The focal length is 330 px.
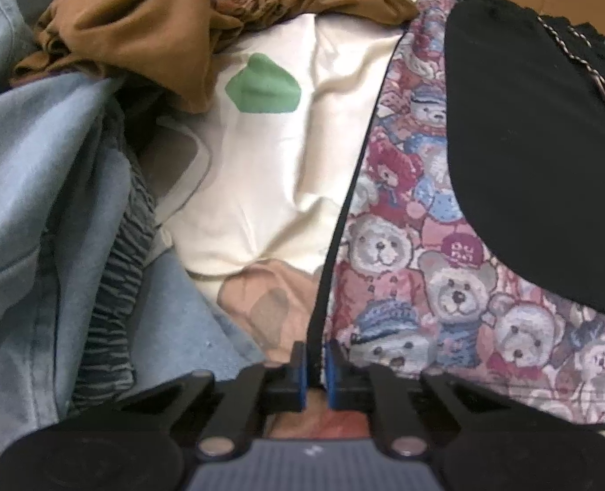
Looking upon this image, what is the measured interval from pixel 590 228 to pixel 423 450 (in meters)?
0.219

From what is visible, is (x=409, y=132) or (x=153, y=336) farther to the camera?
(x=409, y=132)

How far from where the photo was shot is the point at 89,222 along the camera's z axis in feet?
0.424

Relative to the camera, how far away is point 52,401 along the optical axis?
10.0 cm

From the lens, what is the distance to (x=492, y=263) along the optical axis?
16.6cm

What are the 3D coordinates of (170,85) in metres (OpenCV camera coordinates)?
(-0.068, -0.083, 0.145)

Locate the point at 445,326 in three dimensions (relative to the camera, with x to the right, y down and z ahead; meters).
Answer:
(0.073, 0.041, 0.153)

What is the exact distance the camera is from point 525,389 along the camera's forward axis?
0.132 meters

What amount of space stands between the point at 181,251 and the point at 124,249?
1.40 inches

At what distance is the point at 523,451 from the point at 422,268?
127 millimetres

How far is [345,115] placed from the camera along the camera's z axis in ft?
0.748

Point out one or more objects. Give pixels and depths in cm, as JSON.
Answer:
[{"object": "shorts", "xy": [538, 159], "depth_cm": 19.5}, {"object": "brown garment", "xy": [174, 18], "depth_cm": 13.8}, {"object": "teddy-bear cloth", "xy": [410, 270], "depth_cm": 16.6}, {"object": "cream sheet", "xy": [271, 191], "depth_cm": 19.6}]

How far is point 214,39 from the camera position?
0.217 m

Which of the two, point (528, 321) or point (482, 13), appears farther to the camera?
point (482, 13)

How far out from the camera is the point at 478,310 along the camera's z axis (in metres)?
0.155

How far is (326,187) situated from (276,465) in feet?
0.547

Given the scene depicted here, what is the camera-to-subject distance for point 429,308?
0.517 ft

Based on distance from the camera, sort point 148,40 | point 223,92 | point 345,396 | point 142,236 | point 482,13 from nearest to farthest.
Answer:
1. point 345,396
2. point 148,40
3. point 142,236
4. point 223,92
5. point 482,13
